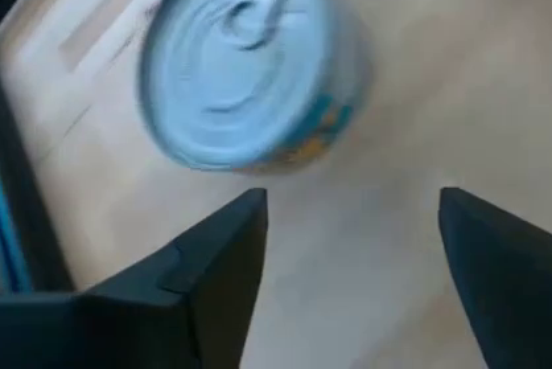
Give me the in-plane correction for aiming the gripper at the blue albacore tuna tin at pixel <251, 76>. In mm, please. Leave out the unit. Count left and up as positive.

(33, 25)

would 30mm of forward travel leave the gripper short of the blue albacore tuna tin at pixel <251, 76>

Yes

